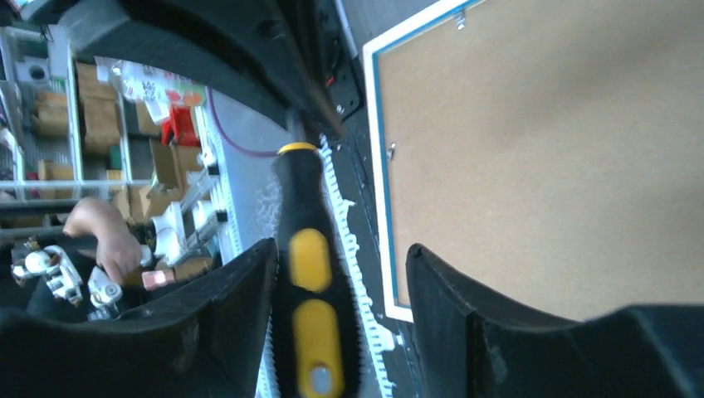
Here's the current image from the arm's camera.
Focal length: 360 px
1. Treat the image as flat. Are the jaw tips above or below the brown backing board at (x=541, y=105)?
below
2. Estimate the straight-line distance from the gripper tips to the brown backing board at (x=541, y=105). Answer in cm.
24.8
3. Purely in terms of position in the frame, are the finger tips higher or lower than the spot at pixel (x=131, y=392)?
higher
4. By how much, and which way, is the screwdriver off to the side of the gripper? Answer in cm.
0.7 to the left
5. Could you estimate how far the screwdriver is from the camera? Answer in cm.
11.5
